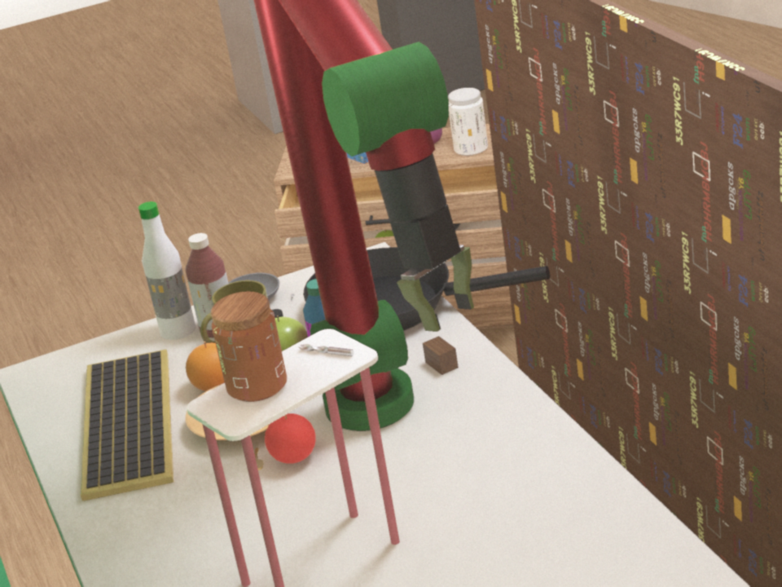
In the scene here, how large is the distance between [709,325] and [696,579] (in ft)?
1.555

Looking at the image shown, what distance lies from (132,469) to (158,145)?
3.082 m

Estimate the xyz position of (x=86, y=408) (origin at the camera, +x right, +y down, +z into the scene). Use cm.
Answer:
(-46.4, 17.5, 232.3)

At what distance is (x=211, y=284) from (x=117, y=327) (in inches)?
66.25

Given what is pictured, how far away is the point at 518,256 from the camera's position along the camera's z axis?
276.3 cm

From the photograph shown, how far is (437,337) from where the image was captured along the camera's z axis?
7.598ft

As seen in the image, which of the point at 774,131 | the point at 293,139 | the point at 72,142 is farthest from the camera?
the point at 72,142

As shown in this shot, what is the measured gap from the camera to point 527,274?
2.381 m

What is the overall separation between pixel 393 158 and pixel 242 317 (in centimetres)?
24.8

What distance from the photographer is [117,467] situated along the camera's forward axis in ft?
7.104

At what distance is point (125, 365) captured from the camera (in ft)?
7.914

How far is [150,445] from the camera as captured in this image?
7.227 ft

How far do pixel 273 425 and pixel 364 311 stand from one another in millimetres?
203

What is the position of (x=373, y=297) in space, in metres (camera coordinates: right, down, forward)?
(-0.025, 0.005, 2.143)

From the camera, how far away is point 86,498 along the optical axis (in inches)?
83.92

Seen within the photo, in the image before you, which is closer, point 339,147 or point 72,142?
point 339,147

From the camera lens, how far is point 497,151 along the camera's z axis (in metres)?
2.699

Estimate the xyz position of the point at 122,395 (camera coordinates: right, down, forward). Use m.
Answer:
(-0.412, 0.157, 2.337)

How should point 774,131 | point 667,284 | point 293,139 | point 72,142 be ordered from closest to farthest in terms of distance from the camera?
point 774,131 < point 293,139 < point 667,284 < point 72,142

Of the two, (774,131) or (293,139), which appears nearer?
(774,131)

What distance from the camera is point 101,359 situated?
2.473m

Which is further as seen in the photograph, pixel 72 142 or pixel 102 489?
pixel 72 142

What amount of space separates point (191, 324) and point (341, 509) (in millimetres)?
587
